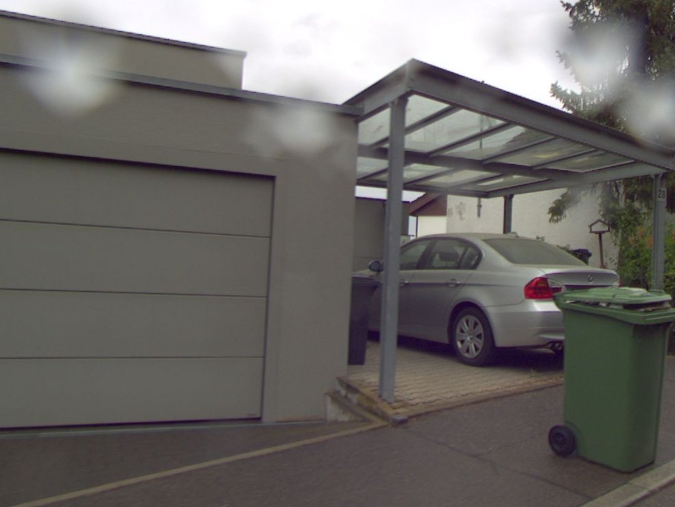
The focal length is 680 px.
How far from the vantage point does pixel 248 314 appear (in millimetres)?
6196

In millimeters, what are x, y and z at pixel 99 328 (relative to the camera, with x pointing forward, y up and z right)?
(5813, -594, -1958)

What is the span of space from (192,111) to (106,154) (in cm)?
79

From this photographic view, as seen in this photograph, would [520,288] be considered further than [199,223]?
Yes

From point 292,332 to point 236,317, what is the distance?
52cm

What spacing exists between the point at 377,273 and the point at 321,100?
3082 millimetres

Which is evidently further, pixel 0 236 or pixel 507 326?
pixel 507 326

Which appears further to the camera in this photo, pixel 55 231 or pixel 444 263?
pixel 444 263

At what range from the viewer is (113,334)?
5842 mm

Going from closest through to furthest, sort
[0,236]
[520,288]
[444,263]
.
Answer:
[0,236] → [520,288] → [444,263]

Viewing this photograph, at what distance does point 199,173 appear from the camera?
19.9 feet

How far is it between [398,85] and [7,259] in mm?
3424

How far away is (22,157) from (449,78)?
350 cm

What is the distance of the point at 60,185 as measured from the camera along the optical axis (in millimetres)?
5711

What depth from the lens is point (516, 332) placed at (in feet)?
22.1

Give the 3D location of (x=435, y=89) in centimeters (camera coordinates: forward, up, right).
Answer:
(550, 129, 80)

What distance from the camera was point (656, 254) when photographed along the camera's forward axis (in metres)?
8.35

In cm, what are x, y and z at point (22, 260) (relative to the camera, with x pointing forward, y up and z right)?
(563, -5, -250)

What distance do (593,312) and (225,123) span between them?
11.5 feet

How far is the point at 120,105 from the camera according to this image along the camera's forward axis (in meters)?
5.80

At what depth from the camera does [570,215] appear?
13882mm

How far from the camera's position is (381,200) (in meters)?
11.6

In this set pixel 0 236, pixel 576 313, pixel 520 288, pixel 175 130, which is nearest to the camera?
pixel 576 313
